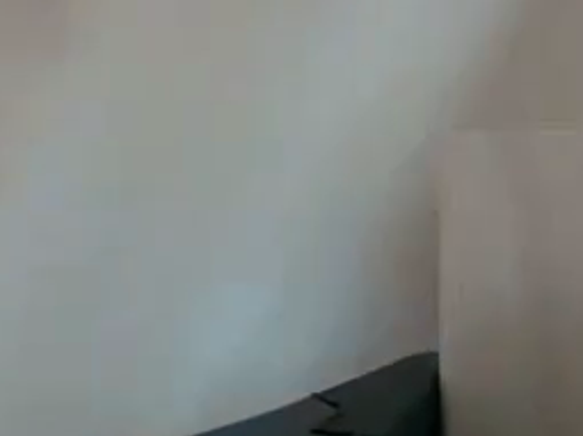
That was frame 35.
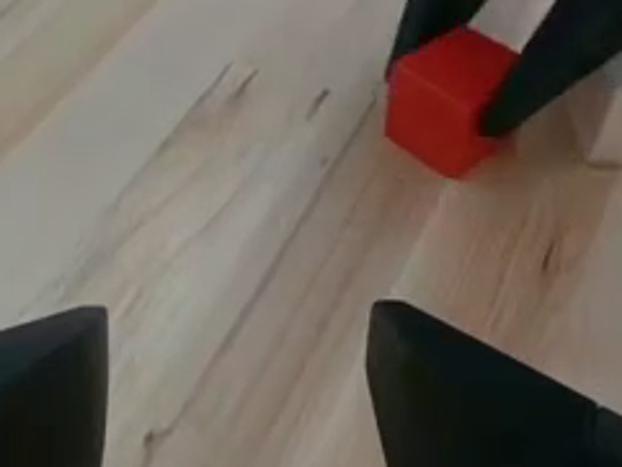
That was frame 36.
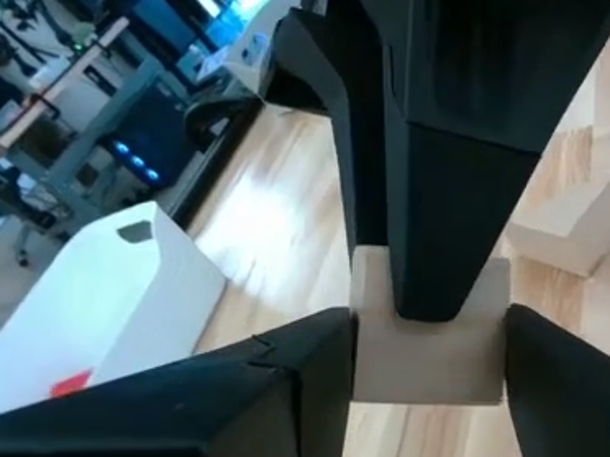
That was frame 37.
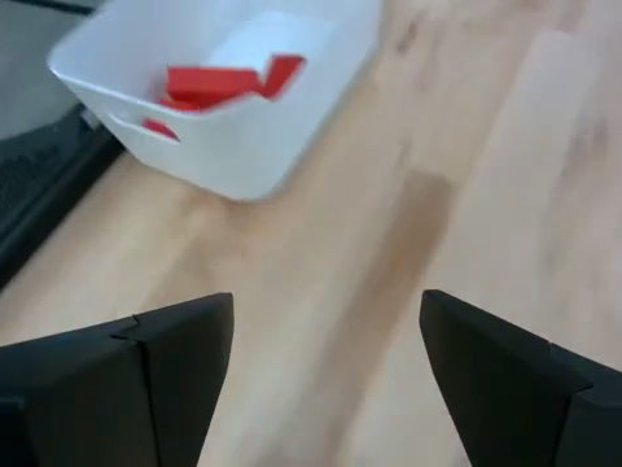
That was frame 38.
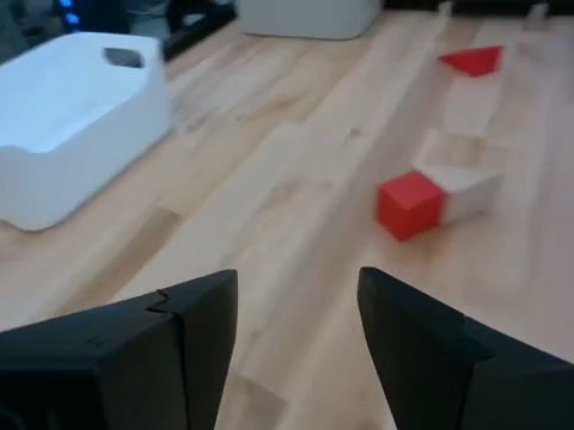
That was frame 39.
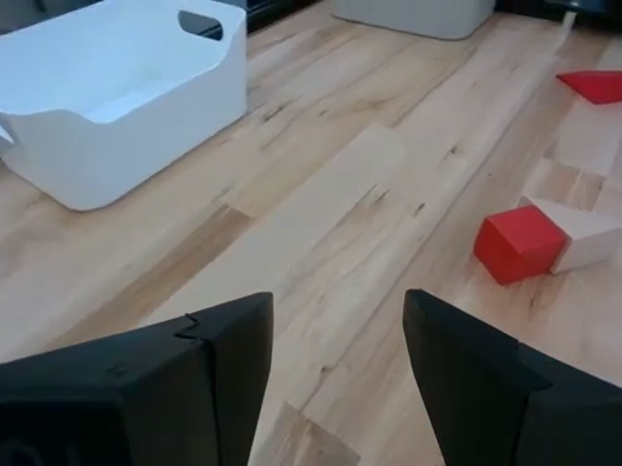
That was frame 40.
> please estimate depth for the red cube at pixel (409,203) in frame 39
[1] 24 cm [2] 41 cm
1
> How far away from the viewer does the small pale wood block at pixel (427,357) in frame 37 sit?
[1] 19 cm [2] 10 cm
2
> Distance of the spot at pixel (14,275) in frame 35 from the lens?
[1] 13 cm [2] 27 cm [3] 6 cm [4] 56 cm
1
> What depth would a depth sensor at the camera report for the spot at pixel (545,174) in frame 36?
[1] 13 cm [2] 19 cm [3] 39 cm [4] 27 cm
4
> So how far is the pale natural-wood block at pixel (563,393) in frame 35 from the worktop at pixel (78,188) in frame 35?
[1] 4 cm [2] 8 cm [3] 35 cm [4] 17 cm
2
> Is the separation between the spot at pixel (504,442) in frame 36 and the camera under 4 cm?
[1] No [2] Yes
1
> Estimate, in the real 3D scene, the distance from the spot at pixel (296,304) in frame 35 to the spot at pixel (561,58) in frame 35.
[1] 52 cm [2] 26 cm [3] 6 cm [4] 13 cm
3
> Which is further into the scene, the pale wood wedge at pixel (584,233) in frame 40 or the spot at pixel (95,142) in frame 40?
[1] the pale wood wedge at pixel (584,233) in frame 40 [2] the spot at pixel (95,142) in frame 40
2
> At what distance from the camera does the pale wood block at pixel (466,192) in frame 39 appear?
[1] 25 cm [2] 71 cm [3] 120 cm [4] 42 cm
1
